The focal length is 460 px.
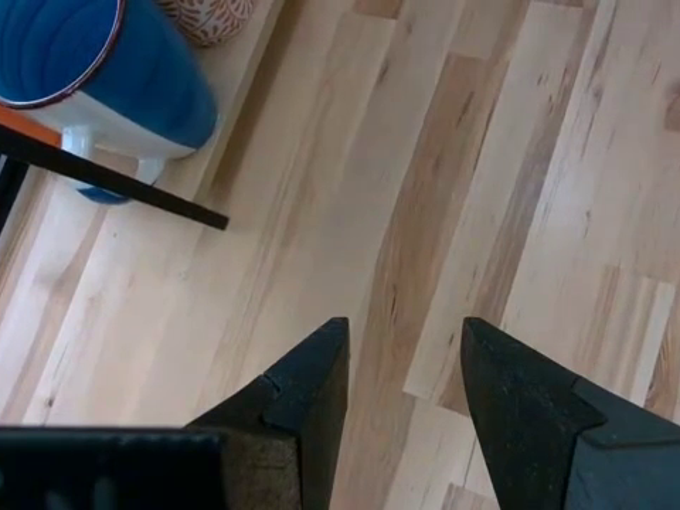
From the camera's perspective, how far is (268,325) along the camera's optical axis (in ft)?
1.053

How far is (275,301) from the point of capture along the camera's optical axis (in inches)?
12.70

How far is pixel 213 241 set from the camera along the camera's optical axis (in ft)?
1.135

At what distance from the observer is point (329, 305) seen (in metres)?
0.311

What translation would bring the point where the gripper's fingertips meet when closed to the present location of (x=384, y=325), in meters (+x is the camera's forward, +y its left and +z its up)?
(0.189, -0.012, -0.025)

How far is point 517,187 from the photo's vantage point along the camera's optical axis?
0.947 ft

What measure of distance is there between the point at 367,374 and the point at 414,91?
19.8cm

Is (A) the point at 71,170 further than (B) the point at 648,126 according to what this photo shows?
No

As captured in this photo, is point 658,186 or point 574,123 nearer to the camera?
point 658,186

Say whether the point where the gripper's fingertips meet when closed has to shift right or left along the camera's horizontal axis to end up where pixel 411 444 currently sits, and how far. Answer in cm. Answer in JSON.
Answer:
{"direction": "right", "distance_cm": 2.7}

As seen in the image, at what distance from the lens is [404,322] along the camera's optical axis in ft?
0.963

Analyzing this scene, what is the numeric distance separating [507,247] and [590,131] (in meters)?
0.092

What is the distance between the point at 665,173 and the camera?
26.4cm

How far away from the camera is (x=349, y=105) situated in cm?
33.5

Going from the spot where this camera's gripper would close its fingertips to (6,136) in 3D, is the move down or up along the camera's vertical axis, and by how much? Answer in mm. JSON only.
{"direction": "up", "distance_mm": 66}

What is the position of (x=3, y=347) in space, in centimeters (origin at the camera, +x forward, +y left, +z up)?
(38.4, 27.1, -7.5)

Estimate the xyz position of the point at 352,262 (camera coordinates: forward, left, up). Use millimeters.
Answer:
(312, -9, -5)

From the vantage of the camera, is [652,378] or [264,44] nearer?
[652,378]

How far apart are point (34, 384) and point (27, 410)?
19 millimetres

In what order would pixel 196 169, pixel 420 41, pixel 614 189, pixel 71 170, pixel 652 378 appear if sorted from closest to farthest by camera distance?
pixel 71 170 < pixel 652 378 < pixel 614 189 < pixel 196 169 < pixel 420 41

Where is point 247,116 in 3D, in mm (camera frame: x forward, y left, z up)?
(358, 71, 106)

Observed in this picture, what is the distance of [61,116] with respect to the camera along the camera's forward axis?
0.219 metres

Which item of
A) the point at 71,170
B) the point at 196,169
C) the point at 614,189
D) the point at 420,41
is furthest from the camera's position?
the point at 420,41

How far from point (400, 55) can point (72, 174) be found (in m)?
0.228

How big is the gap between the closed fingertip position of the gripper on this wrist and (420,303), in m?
0.188

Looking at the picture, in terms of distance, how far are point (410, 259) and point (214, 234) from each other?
0.483ft

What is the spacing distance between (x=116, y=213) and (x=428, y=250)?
25.0 cm
